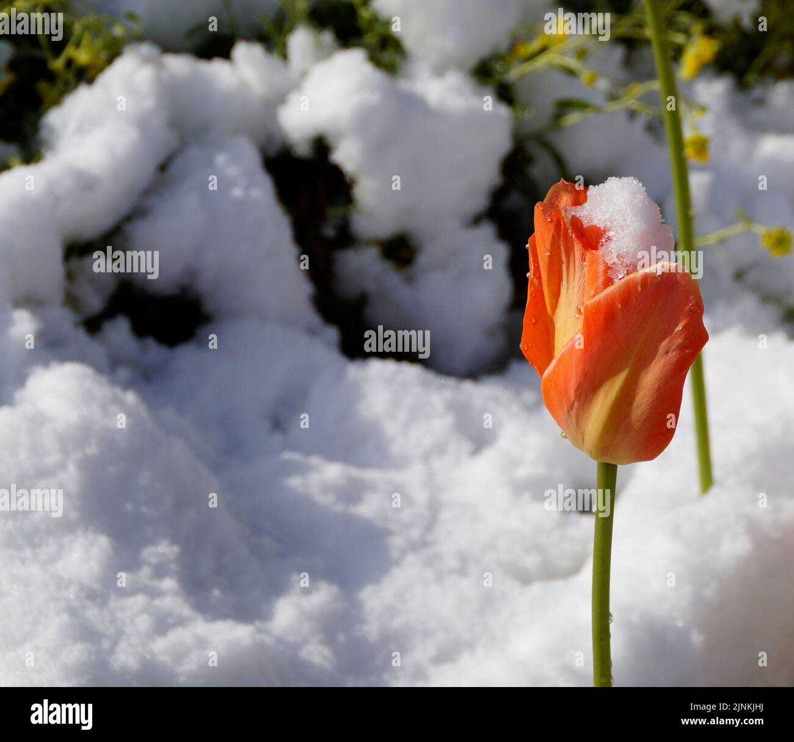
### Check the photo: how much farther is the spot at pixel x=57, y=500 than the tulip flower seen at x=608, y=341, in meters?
The spot at pixel x=57, y=500 sits 0.147 meters further back.

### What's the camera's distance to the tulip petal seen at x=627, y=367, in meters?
0.298 meters or so.

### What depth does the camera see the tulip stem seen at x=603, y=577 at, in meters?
0.316 meters.

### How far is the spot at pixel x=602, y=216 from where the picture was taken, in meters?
0.303 meters from the camera.

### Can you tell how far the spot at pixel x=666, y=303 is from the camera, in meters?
About 0.289 meters.

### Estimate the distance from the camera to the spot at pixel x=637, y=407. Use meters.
The camera is 0.300 meters from the spot at pixel x=637, y=407.

